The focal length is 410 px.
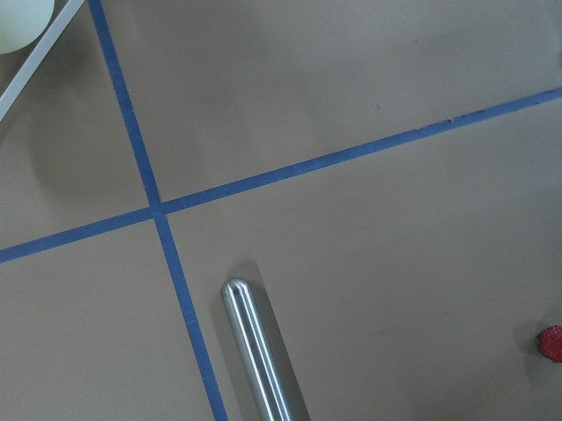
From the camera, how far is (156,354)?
0.32 meters

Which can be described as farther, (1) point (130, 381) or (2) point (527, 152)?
(2) point (527, 152)

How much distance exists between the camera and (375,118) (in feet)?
1.17

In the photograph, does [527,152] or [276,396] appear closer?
[276,396]

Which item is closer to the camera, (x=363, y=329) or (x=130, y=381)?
(x=130, y=381)

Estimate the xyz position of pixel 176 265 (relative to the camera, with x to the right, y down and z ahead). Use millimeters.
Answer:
(-84, 42, 327)

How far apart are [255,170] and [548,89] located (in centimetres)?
28.6

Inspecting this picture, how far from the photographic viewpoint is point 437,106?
364mm

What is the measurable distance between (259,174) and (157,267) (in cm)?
11.1

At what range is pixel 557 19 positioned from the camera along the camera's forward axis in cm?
38.6

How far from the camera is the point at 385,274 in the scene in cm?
34.7

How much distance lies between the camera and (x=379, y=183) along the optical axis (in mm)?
352

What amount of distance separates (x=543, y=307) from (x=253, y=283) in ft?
0.85

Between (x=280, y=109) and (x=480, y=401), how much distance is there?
0.30 meters

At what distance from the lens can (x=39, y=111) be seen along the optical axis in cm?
32.1

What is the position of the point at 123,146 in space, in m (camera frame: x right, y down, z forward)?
(-0.127, -0.053, 0.327)

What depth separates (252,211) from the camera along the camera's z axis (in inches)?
13.27

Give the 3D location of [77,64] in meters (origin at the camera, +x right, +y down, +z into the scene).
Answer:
(-0.163, -0.119, 0.327)

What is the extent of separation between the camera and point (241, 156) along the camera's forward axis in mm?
339

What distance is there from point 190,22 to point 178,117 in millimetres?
82

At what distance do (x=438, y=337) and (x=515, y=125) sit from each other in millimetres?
204
